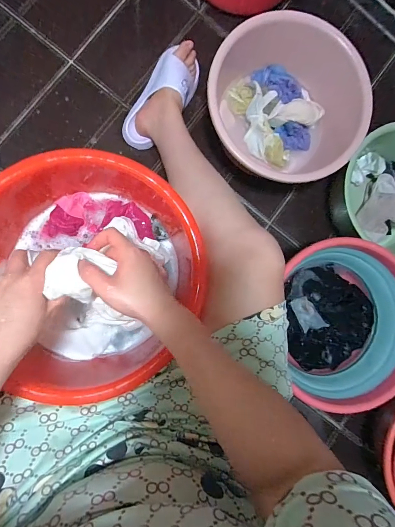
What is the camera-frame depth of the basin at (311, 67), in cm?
69.3
